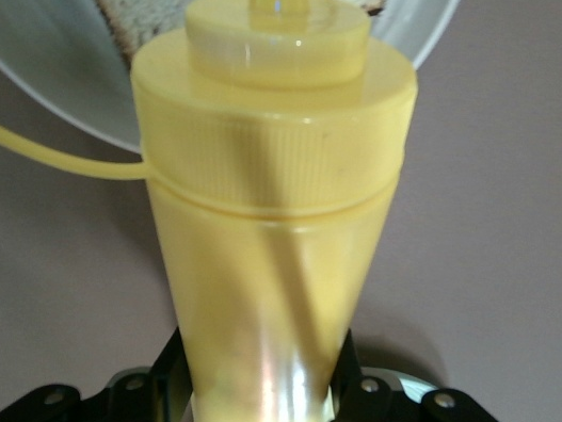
Which one is closer to the lens, the spot at (416, 5) or the spot at (286, 66), in this image? -> the spot at (286, 66)
What's the difference between how far the spot at (539, 67) is and how far the spot at (318, 270) is from the camera (cm)? Roughly is fine. -> 12 cm
Quick one: depth of the spot at (167, 128) (cm)? Roughly is fine. -> 7 cm
How much farther off is the spot at (205, 333) than the bottle near (269, 250) (cm)? Roughly is fine. -> 2 cm
the depth at the spot at (26, 324) (cm)? Roughly is fine. -> 21 cm
